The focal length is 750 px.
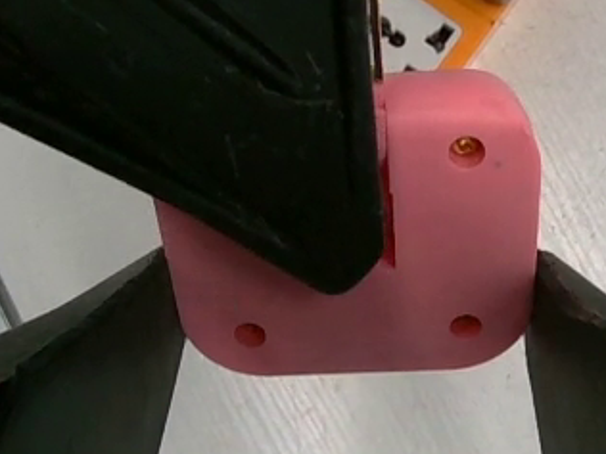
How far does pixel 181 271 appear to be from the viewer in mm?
135

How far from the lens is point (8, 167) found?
12.68 inches

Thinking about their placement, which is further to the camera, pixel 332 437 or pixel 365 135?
pixel 332 437

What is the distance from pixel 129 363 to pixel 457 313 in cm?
5.6

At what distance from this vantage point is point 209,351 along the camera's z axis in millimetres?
144

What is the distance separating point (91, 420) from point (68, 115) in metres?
0.04

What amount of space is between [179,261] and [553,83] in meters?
0.21

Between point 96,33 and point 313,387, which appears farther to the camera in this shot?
point 313,387

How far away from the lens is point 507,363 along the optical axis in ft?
0.96

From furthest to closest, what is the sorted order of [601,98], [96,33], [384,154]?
[601,98] > [384,154] > [96,33]

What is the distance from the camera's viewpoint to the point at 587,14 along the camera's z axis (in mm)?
285

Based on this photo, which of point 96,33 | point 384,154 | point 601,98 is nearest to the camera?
point 96,33

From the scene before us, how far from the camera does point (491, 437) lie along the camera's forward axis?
0.965 ft

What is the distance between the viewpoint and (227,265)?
133 mm

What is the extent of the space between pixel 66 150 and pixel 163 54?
1.8 cm

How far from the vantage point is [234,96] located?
4.06 inches

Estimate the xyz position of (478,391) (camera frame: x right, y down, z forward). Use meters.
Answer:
(0.070, 0.065, 0.295)

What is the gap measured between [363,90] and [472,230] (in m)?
0.04

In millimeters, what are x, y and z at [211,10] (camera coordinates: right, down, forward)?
(-12, -28, 97)

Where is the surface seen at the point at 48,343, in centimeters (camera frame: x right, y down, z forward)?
(-3.1, 1.4, 9.9)

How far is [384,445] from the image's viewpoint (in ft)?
0.99

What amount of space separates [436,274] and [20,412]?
0.232ft
